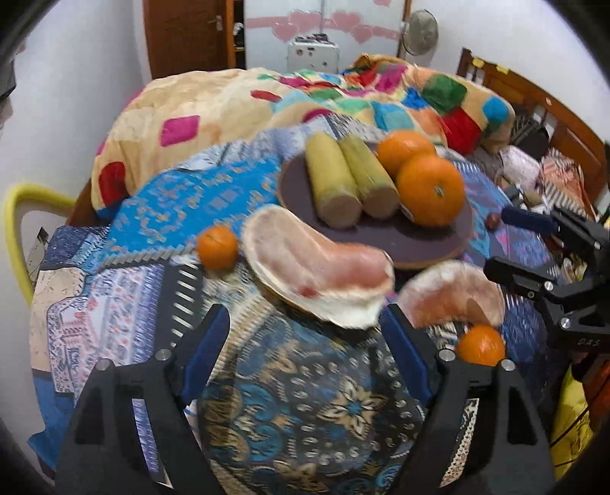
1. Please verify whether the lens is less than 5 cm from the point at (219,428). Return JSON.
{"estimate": false}
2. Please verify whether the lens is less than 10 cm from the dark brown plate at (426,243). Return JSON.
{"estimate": false}
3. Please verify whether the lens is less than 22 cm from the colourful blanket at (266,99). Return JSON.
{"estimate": false}
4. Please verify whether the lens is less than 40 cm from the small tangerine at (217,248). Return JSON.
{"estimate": true}
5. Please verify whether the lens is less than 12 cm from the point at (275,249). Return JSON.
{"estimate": false}
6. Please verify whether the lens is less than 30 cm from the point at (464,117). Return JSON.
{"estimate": false}
